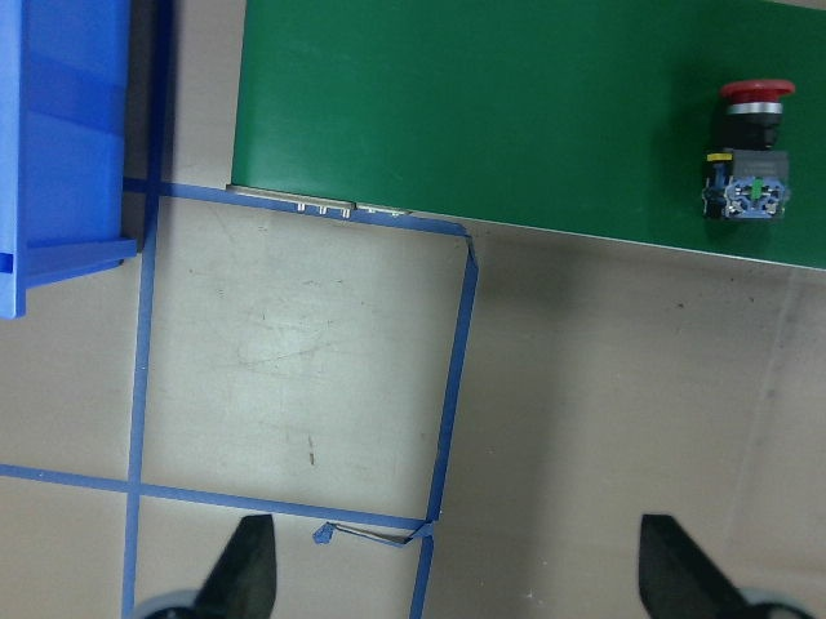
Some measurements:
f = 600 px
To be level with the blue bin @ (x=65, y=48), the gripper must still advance 20 centimeters.
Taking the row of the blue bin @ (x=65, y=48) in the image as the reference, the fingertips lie below it.
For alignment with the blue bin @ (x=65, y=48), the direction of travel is left.
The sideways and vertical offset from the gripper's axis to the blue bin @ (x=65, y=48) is 22 centimeters left and 19 centimeters up.
